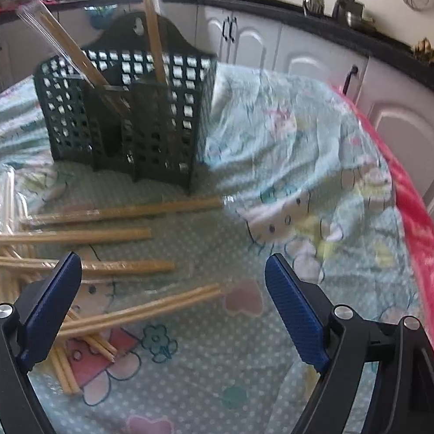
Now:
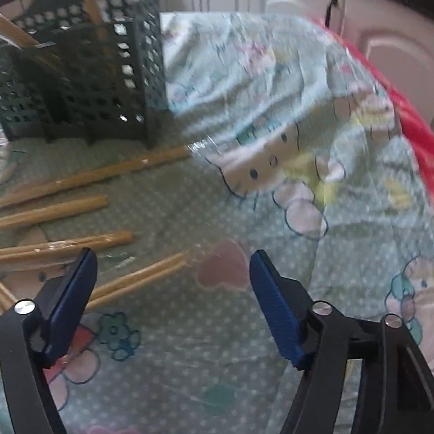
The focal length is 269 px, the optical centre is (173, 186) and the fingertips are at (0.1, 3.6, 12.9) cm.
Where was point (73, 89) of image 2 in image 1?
[133, 132]
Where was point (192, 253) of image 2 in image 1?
[221, 285]
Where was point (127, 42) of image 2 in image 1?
[192, 106]
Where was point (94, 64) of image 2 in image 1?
[156, 116]
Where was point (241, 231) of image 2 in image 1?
[259, 272]
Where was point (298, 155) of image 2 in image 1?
[307, 217]
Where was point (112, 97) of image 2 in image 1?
[166, 146]
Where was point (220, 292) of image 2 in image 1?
[240, 316]
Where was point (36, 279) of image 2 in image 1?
[86, 291]
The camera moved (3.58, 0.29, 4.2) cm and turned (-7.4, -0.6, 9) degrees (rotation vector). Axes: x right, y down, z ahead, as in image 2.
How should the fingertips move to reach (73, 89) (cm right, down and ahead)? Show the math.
Same point in image 1: (133, 132)
Lens distortion: too large to triangulate
Depth by eye: about 19.7 cm
Right of the camera: about -8.1 cm
Down from the camera: about -7.9 cm
From the fingertips = (right, down, depth) - fingertips = (-8.1, -7.9, 19.7) - (0.1, 3.6, 12.9) = (-8.2, -11.5, 6.8) cm
Between the fingers? no
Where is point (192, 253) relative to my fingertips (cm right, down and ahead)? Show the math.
Same point in image 1: (221, 285)
Lens distortion: too large to triangulate
Depth by eye: about 15.4 cm
Right of the camera = (x - centre x) * depth / focal length = (192 - 173) * 15.4 / 269 = 1.1 cm
Down from the camera = (y - centre y) * depth / focal length = (253 - 186) * 15.4 / 269 = 3.8 cm
From the fingertips = (right, down, depth) - fingertips = (1.1, 3.8, 15.4) - (0.1, 3.6, 12.9) = (1.0, 0.2, 2.5) cm
Between the fingers? no
